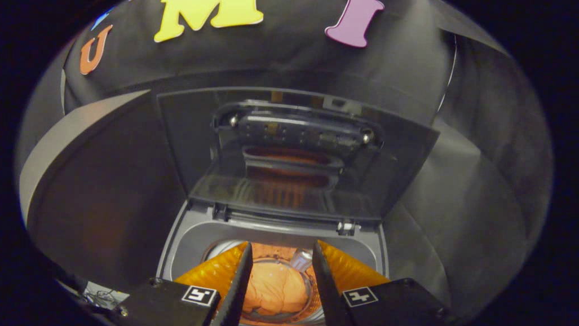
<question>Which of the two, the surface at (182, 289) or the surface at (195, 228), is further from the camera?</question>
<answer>surface at (195, 228)</answer>
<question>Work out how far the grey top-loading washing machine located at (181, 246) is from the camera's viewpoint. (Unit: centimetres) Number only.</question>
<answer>22.3</answer>
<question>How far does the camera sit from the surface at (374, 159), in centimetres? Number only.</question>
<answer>20.6</answer>
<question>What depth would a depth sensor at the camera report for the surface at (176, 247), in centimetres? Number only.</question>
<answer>21.4</answer>
